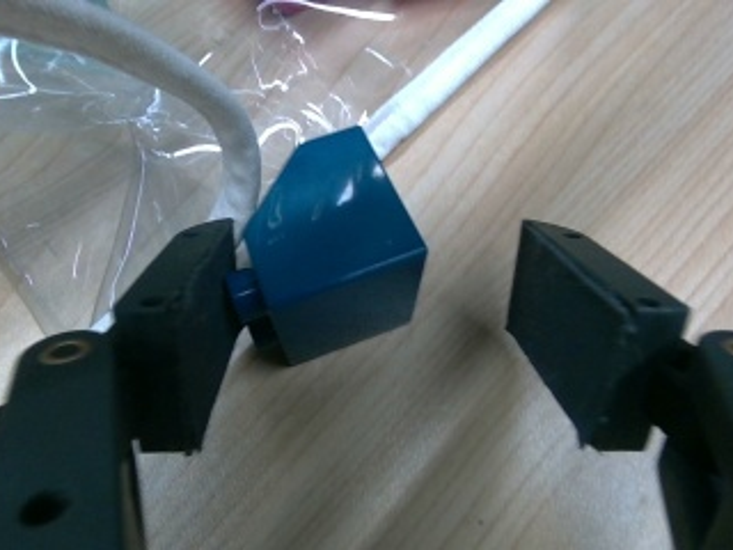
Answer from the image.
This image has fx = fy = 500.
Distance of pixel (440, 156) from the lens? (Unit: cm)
13.4 cm

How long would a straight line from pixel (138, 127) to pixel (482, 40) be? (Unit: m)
0.103 m

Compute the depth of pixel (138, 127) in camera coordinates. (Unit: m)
0.138 m

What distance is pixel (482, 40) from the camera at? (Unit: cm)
14.8 cm

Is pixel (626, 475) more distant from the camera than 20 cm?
no

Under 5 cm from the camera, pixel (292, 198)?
no

